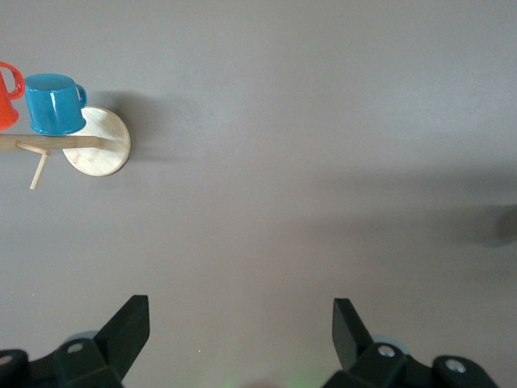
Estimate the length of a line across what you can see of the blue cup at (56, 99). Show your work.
True size ≈ 8.8 cm
Opposite edges: (56, 74), (56, 135)
Size in the image = 135 − 74 = 61 px
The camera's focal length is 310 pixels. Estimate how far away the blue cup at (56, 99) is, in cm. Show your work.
Distance from the camera = focal length × true size / size in the image = 310 × 8.8 / 61 = 44.7 cm
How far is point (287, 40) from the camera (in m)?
0.556
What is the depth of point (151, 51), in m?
0.564
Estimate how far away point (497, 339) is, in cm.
65.4
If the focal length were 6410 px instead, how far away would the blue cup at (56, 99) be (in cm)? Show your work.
Distance from the camera = focal length × true size / size in the image = 6410 × 8.8 / 61 = 924.7 cm
